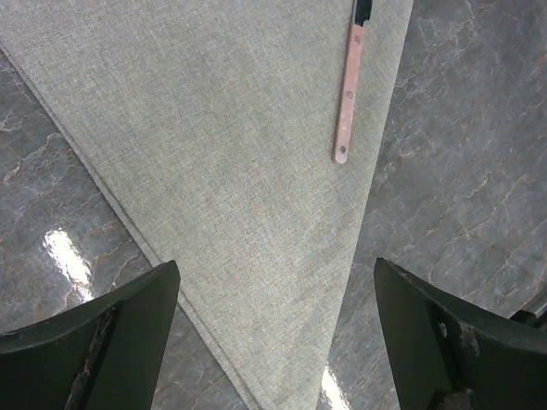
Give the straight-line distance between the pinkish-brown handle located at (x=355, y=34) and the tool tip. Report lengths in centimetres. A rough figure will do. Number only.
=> 25
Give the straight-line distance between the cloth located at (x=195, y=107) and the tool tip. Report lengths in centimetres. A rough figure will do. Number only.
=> 17
